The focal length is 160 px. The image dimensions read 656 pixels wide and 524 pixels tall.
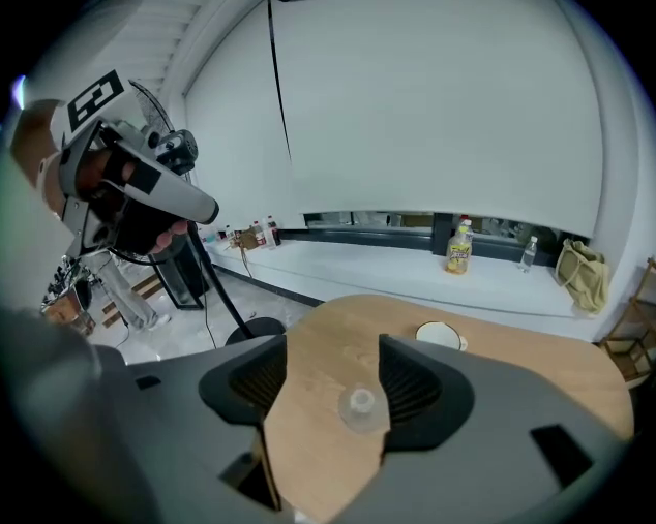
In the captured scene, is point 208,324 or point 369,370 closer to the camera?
point 369,370

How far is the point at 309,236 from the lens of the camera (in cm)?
118.8

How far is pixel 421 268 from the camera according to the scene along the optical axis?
2.165 ft

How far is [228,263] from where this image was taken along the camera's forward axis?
5.288 ft

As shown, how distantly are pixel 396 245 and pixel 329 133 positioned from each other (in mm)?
725

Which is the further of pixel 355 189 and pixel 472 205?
pixel 355 189

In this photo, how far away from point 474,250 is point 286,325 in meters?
1.25

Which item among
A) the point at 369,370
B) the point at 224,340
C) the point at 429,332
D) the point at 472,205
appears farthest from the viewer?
the point at 224,340

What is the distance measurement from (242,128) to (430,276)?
159.4 cm

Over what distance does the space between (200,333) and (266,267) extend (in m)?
0.77

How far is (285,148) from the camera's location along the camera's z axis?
2.756 feet

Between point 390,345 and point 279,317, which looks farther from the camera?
point 279,317

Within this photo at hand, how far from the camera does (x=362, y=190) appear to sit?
2.425 ft

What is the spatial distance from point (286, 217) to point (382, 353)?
1150 mm

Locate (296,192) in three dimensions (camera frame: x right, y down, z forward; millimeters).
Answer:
(-204, -446, 950)

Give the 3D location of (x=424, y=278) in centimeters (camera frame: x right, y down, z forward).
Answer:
(40.7, 7.0, 59.6)

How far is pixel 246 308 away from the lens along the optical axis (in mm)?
1230

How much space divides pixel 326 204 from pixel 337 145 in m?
0.33

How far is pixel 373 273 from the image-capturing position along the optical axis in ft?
2.33

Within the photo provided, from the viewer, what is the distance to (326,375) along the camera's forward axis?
0.910 feet

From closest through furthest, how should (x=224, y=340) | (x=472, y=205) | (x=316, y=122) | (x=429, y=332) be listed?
(x=429, y=332) → (x=472, y=205) → (x=316, y=122) → (x=224, y=340)

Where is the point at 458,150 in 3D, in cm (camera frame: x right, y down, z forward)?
(52.9, -45.3, 43.8)

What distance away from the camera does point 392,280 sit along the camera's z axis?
2.195 ft
